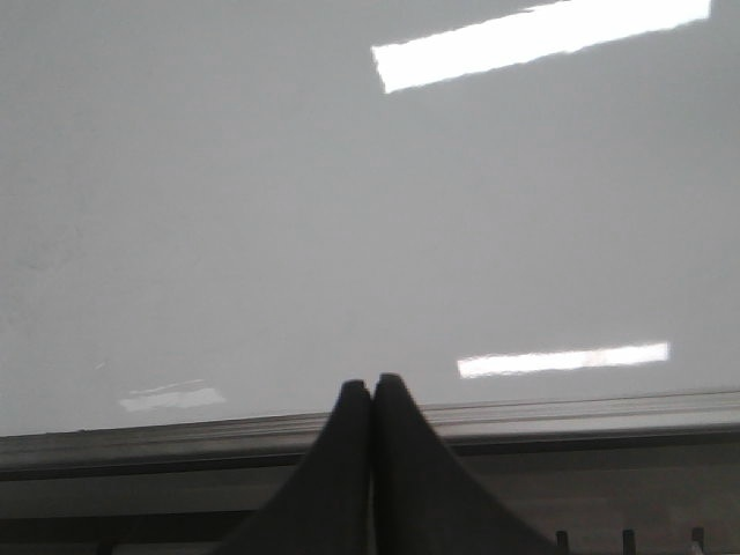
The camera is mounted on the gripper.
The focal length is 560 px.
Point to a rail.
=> (555, 414)
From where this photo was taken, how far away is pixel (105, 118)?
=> Somewhere near 40.5 cm.
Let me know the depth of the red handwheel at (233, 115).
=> I can't see the red handwheel here.
